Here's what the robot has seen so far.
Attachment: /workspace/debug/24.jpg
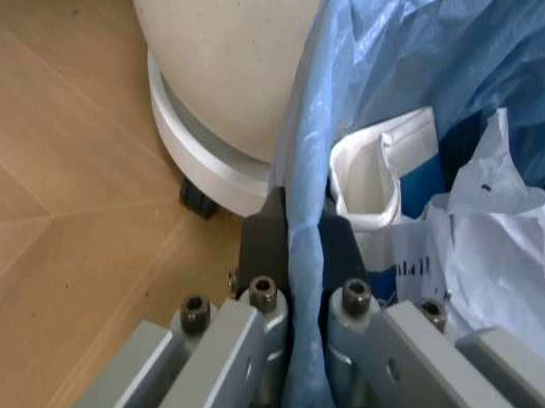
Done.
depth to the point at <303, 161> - 10.9 centimeters
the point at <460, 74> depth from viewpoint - 18.7 centimeters
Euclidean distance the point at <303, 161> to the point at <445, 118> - 13.0 centimeters
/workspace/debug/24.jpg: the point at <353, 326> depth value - 9.0 centimeters
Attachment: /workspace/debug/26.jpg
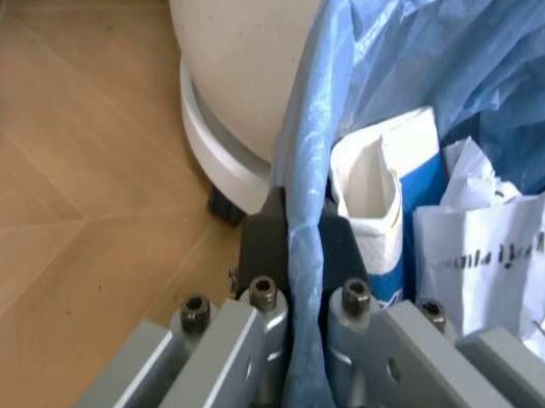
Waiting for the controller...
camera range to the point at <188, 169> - 53.1 centimeters
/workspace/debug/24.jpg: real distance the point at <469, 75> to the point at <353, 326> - 15.0 centimeters
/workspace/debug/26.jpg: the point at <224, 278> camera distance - 46.1 centimeters
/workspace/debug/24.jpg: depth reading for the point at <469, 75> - 18.6 centimeters
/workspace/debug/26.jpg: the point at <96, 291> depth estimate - 43.2 centimeters
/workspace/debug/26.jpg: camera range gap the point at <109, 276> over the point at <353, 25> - 31.4 centimeters
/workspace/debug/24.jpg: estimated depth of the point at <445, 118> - 19.8 centimeters
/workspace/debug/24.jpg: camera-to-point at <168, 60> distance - 31.4 centimeters
